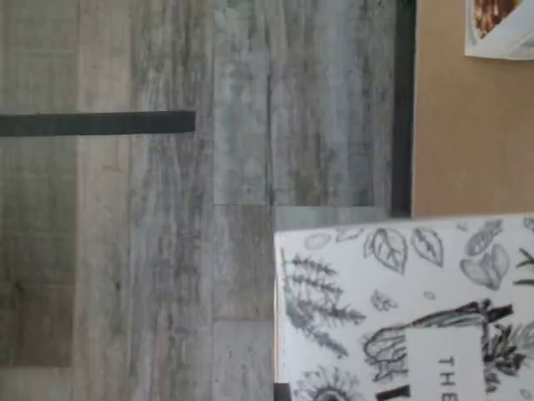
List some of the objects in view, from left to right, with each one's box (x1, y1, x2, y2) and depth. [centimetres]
- brown cardboard box: [412, 0, 534, 216], 34.4 cm
- white food package: [465, 0, 534, 60], 30.2 cm

